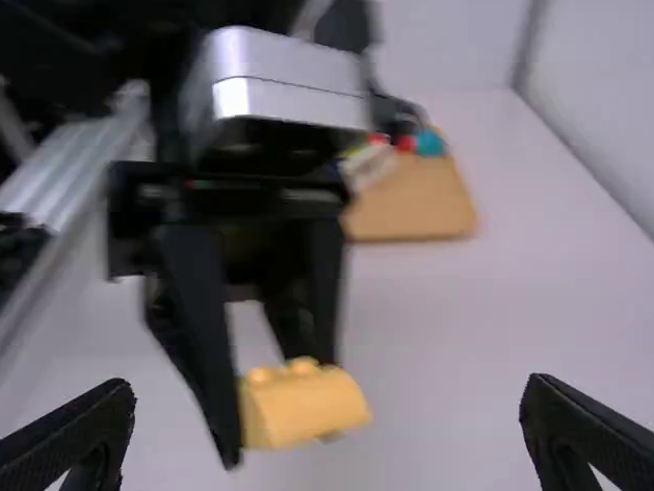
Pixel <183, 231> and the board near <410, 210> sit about 40.6 cm from each other.
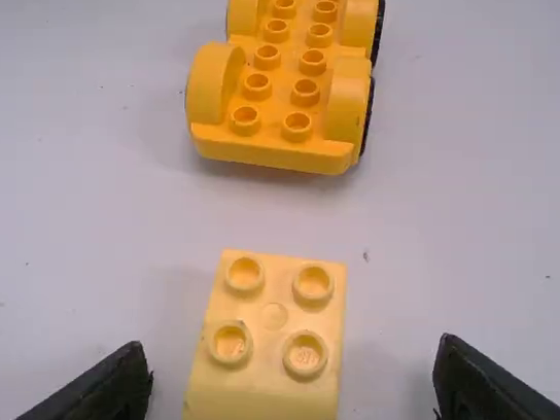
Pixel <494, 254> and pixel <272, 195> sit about 7.2 cm from each other.
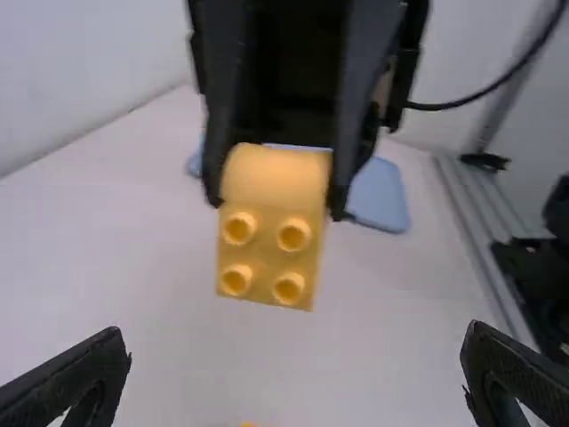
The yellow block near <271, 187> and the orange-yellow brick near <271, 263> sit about 2.2 cm from each other.
